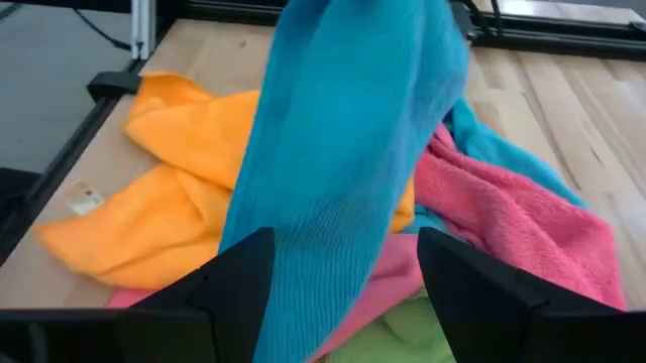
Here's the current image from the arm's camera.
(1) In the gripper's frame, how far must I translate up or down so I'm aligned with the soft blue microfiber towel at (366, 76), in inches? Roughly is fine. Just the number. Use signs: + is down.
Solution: -2
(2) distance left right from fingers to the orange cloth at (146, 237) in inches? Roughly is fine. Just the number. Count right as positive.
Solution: -5
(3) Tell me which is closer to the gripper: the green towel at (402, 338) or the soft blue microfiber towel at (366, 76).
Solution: soft blue microfiber towel
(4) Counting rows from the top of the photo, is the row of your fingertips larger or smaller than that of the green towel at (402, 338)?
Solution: smaller
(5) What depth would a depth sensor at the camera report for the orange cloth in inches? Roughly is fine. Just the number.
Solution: 9
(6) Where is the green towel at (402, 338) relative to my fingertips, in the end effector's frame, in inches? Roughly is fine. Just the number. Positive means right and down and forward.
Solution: (1, 4, 2)
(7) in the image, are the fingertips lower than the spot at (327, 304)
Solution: no
